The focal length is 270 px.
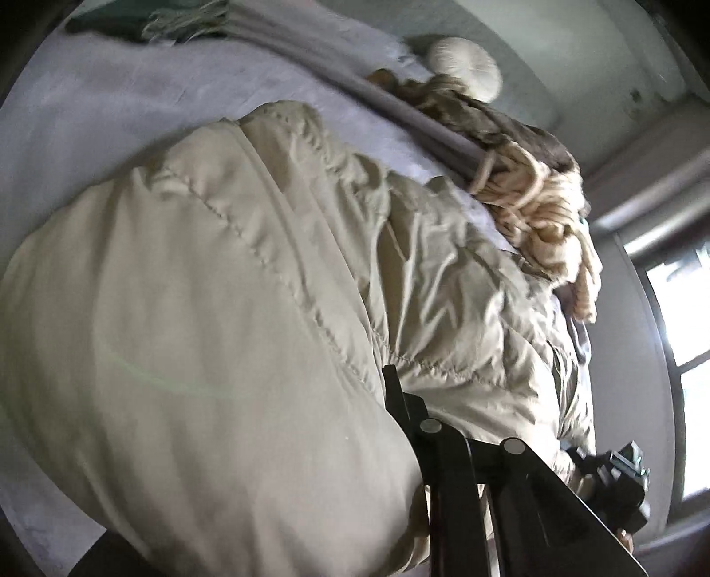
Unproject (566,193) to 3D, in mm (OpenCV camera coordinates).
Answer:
(449, -232, 430)

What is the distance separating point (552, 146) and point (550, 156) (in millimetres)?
39

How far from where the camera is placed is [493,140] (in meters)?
0.393

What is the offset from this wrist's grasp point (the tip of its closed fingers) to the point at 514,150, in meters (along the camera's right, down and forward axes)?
(0.285, -0.308, 0.252)

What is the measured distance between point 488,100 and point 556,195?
2.953 feet

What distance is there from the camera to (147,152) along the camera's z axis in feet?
0.462

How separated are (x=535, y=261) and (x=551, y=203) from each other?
143mm

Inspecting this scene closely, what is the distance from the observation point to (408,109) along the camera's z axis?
383 millimetres

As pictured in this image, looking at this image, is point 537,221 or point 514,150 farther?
point 537,221

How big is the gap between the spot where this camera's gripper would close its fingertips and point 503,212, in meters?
0.527

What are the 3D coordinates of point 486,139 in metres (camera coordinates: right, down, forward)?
(0.232, -0.293, 0.395)

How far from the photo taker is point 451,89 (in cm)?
35.7

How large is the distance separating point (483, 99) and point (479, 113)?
0.891 metres

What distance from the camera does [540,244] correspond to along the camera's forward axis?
50.0 centimetres

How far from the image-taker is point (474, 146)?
40.3cm

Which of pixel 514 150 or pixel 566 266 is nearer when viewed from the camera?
pixel 514 150

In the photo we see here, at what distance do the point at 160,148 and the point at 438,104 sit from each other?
0.431 metres

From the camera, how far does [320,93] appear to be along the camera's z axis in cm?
32.2

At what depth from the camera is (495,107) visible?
1.012m

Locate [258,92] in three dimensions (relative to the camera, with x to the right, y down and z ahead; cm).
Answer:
(-12.0, -25.1, 24.3)

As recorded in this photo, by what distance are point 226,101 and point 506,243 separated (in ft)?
1.799

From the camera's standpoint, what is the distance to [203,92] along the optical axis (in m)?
0.193
